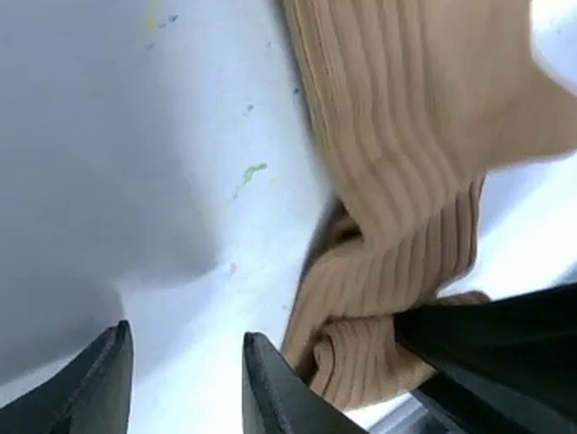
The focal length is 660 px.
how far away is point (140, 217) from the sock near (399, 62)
7.0 cm
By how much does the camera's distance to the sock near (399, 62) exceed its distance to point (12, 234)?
4.5 cm
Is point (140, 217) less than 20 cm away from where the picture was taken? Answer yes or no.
yes
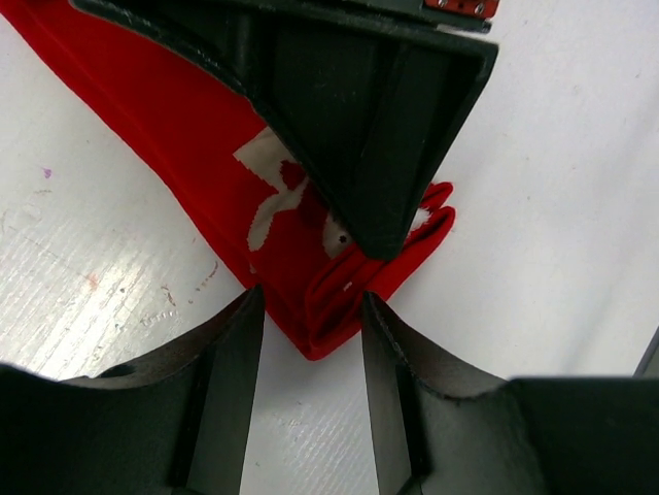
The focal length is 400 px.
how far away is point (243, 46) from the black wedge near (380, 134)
4.4 cm
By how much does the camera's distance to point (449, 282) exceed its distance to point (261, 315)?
4.6 cm
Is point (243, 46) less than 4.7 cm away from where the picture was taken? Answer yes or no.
no
